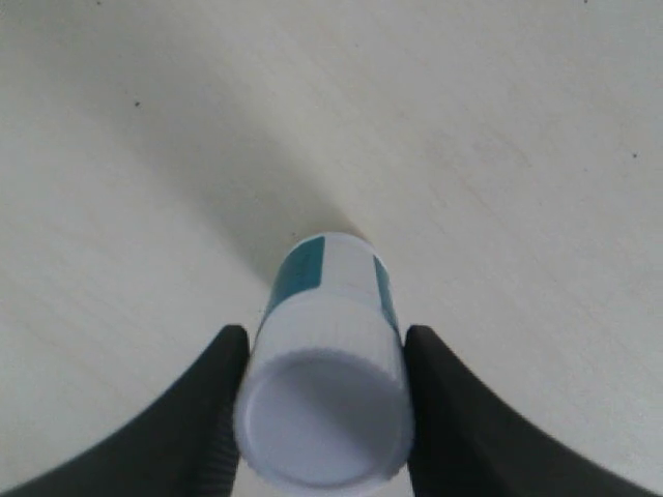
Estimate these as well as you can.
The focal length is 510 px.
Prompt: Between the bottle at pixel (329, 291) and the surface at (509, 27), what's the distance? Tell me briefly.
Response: roughly 3.8 inches

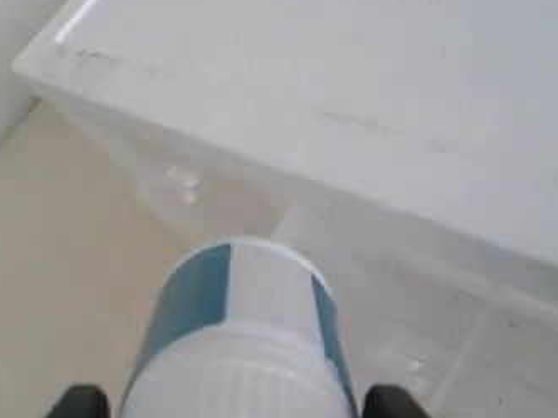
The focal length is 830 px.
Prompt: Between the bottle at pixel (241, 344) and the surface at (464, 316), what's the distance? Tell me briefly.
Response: roughly 7.9 inches

